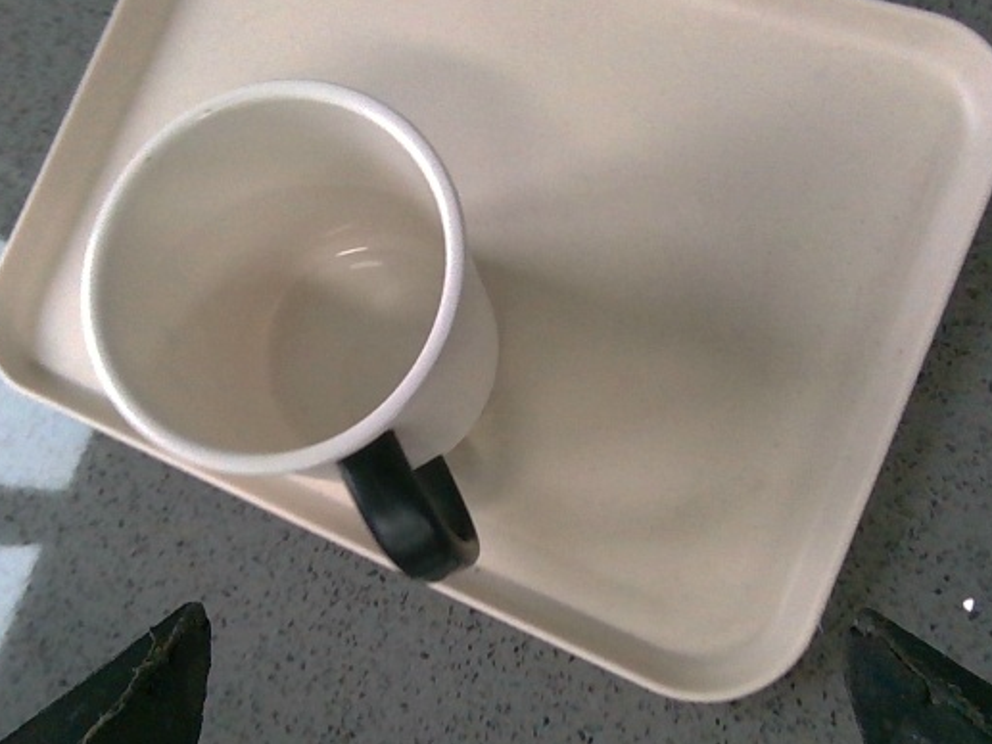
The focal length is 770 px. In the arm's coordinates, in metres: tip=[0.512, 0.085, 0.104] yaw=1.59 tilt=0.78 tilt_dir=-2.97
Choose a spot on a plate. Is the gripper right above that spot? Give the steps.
Plate: pixel (772, 372)
Going straight down, the gripper lands at: (553, 638)
Gap right in the picture ≈ 0.070 m
Gap up in the picture ≈ 0.082 m
Picture right, in the arm's axes = (cos(yaw), sin(yaw)) = (cos(1.59), sin(1.59)) = (-0.019, 1.000)
Picture up, in the arm's axes = (-sin(yaw), cos(yaw)) = (-1.000, -0.019)
Move = gap right × picture right + gap up × picture up = 0.070 × (-0.019, 1.000) + 0.082 × (-1.000, -0.019) = (-0.083, 0.068) m
Goal = tip + move = (0.512, 0.085) + (-0.083, 0.068) = (0.429, 0.153) m
Length of the move = √((-0.083)² + 0.068²) = 0.107 m
Lined up (within 0.02 m)? 0.107 ≥ 0.02, so no
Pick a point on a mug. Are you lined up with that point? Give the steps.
Mug: pixel (283, 279)
Going straight down, the gripper lands at: (553, 638)
Gap right in the picture ≈ -0.088 m
Gap up in the picture ≈ 0.117 m
Picture right, in the arm's axes = (cos(yaw), sin(yaw)) = (cos(1.59), sin(1.59)) = (-0.019, 1.000)
Picture up, in the arm's axes = (-sin(yaw), cos(yaw)) = (-1.000, -0.019)
Move = gap right × picture right + gap up × picture up = -0.088 × (-0.019, 1.000) + 0.117 × (-1.000, -0.019) = (-0.115, -0.090) m
Goal = tip + move = (0.512, 0.085) + (-0.115, -0.090) = (0.397, -0.005) m
Length of the move = √((-0.115)² + (-0.090)²) = 0.146 m
Lined up (within 0.02 m)? 0.146 ≥ 0.02, so no
